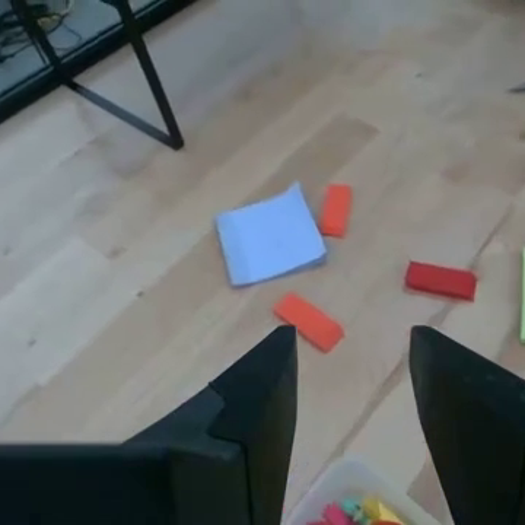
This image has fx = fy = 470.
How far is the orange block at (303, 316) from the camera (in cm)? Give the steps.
Physical size ≈ 5.0 cm
Edges: (282, 299), (336, 342)
Size in the image = √((336 − 282)² + (342 − 299)²) = 69 px
Distance = focal length × physical size / size in the image = 470 × 5.0 / 69 = 34.1 cm
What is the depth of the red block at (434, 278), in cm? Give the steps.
Physical size ≈ 4.9 cm
Edges: (407, 273), (476, 287)
Size in the image = √((476 − 407)² + (287 − 273)²) = 70 px
Distance = focal length × physical size / size in the image = 470 × 4.9 / 70 = 32.9 cm
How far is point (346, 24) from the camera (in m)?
0.556
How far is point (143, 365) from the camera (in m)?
0.328
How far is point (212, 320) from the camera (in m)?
0.344
